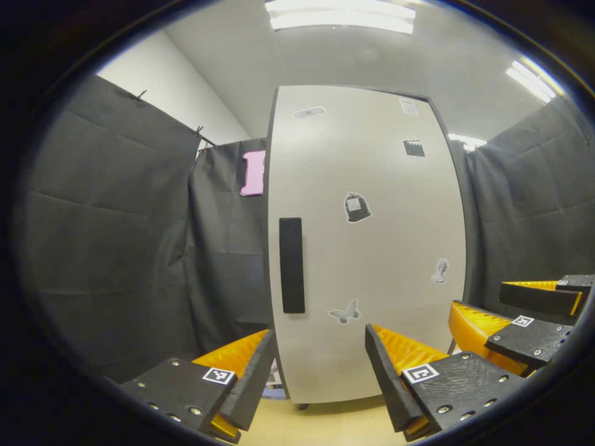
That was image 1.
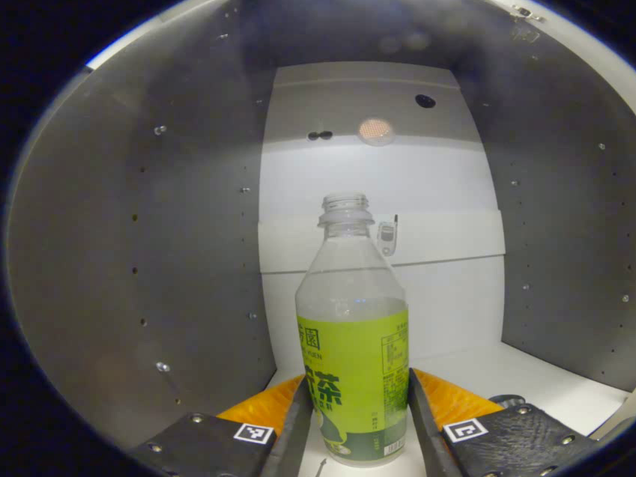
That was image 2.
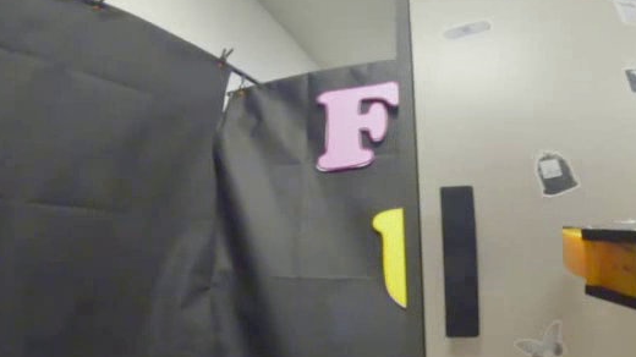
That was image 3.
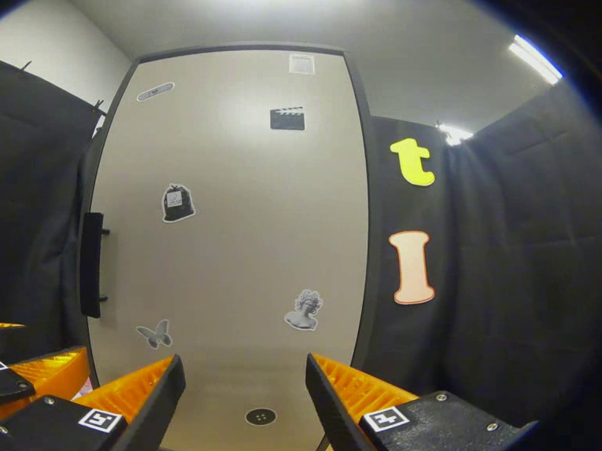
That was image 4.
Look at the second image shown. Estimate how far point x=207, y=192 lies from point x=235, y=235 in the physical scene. 0.076 m
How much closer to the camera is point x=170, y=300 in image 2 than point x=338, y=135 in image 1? 0.160 m
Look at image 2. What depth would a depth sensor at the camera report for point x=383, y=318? 0.106 m
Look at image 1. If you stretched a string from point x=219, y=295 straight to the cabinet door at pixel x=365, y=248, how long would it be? 0.895 m
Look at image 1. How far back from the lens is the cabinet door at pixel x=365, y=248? 0.269 m
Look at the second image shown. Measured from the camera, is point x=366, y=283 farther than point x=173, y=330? No
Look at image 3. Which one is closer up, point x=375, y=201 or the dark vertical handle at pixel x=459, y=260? The dark vertical handle at pixel x=459, y=260
